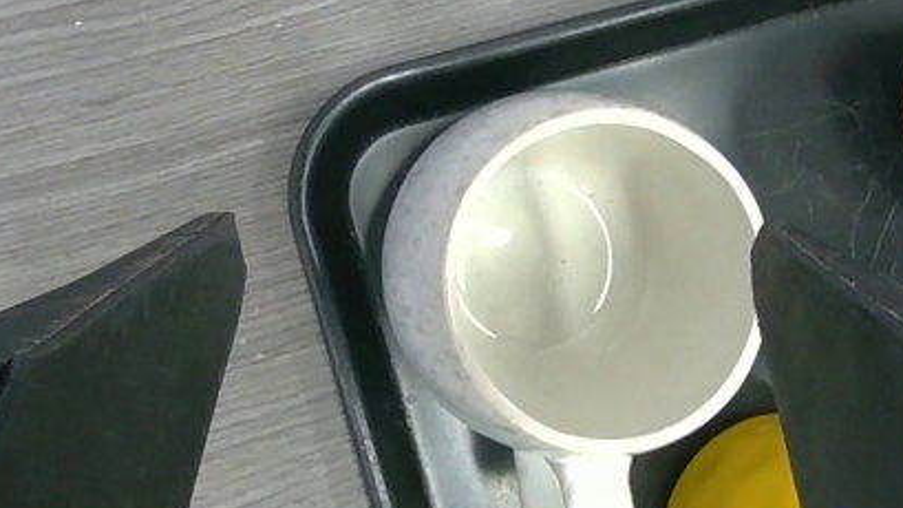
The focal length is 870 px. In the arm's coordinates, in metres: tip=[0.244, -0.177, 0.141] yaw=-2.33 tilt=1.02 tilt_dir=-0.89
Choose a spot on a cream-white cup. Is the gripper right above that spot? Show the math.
Cream-white cup: at (568, 277)
Spot straight below the gripper: (458, 237)
Offset right in the picture ≈ 0.047 m
Offset up in the picture ≈ -0.012 m
Picture right, in the arm's axes = (cos(yaw), sin(yaw)) = (cos(-2.33), sin(-2.33)) = (-0.688, -0.725)
Picture up, in the arm's axes = (-sin(yaw), cos(yaw)) = (0.725, -0.688)
Move = offset right × picture right + offset up × picture up = 0.047 × (-0.688, -0.725) + (-0.012) × (0.725, -0.688) = (-0.041, -0.026) m
Target = tip + move = (0.244, -0.177) + (-0.041, -0.026) = (0.203, -0.203) m
Length of the move = √((-0.041)² + (-0.026)²) = 0.049 m
Lined up (within 0.02 m)? 0.049 ≥ 0.02, so no
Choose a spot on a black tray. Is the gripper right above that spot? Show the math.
Black tray: at (784, 62)
Spot straight below the gripper: (458, 237)
Offset right in the picture ≈ 0.127 m
Offset up in the picture ≈ 0.062 m
Picture right, in the arm's axes = (cos(yaw), sin(yaw)) = (cos(-2.33), sin(-2.33)) = (-0.688, -0.725)
Picture up, in the arm's axes = (-sin(yaw), cos(yaw)) = (0.725, -0.688)
Move = offset right × picture right + offset up × picture up = 0.127 × (-0.688, -0.725) + 0.062 × (0.725, -0.688) = (-0.042, -0.135) m
Target = tip + move = (0.244, -0.177) + (-0.042, -0.135) = (0.202, -0.312) m
Length of the move = √((-0.042)² + (-0.135)²) = 0.141 m
Lined up (within 0.02 m)? 0.141 ≥ 0.02, so no
